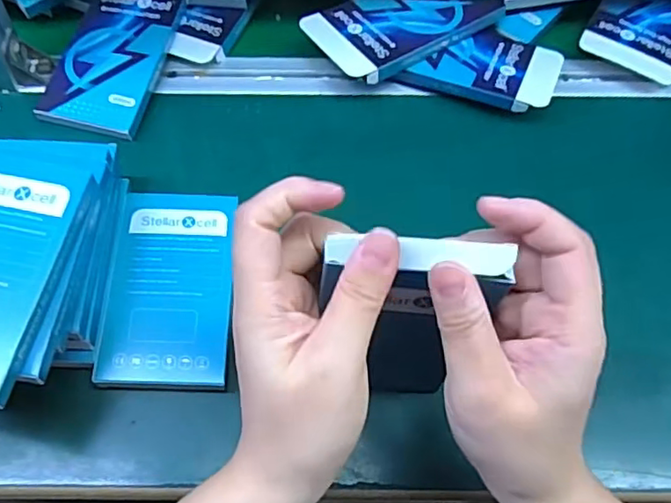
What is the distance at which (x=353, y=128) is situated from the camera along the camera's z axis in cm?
46.1

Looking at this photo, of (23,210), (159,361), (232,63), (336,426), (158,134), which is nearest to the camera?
(336,426)

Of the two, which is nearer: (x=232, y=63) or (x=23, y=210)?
(x=23, y=210)

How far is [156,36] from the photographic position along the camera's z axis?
1.510 feet

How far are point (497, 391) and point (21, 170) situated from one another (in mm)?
276

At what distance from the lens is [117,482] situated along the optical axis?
1.039 ft

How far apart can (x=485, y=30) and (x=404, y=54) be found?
8.6 centimetres

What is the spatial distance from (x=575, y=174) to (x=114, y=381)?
35.6 cm

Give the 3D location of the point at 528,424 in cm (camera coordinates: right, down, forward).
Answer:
(7.6, 6.9, 24.3)

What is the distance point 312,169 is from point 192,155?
9.2 centimetres

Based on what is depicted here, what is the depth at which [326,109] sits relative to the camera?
471 mm

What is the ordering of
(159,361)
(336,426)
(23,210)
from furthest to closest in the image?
(159,361) > (23,210) > (336,426)

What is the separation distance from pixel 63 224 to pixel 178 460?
0.482 feet

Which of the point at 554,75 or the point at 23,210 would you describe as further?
the point at 554,75

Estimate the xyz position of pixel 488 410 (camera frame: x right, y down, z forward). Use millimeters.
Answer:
(61, 64, 243)

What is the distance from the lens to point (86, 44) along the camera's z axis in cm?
45.1

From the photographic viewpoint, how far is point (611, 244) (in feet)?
1.406

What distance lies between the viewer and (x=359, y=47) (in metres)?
0.459

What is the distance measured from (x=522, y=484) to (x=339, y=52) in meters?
0.327

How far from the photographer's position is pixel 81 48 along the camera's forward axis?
0.450 meters

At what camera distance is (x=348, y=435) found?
23.6 centimetres

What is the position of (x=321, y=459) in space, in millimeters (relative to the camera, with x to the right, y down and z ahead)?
(-6, 83, 233)

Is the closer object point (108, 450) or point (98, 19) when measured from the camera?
point (108, 450)
